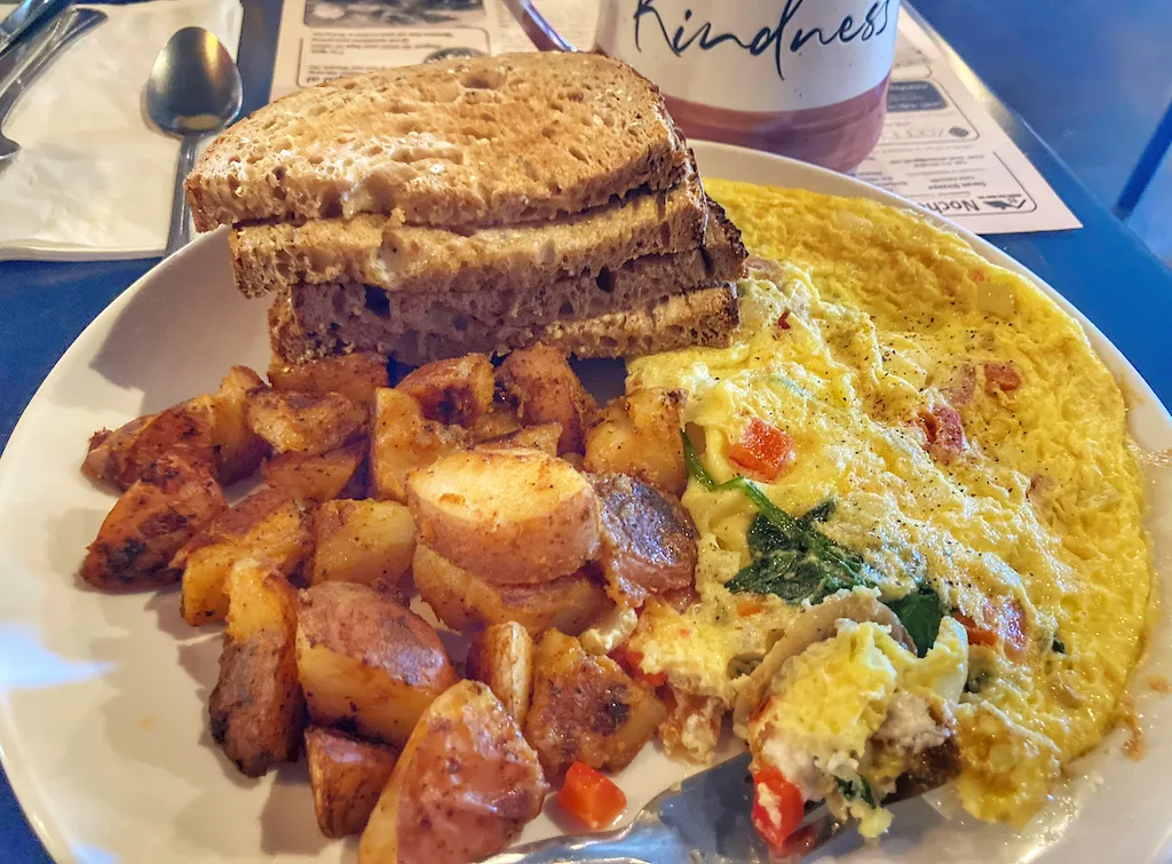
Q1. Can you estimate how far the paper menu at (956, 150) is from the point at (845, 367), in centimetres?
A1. 16.4 centimetres.

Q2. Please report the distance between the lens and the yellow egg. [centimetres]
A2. 22.8 centimetres.

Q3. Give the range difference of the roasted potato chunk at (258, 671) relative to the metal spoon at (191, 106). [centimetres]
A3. -15.5 centimetres.

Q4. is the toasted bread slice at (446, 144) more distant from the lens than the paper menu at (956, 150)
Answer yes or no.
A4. No.

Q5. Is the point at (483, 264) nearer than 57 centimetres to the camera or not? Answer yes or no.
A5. Yes.

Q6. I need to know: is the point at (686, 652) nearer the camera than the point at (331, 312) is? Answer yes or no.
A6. Yes.

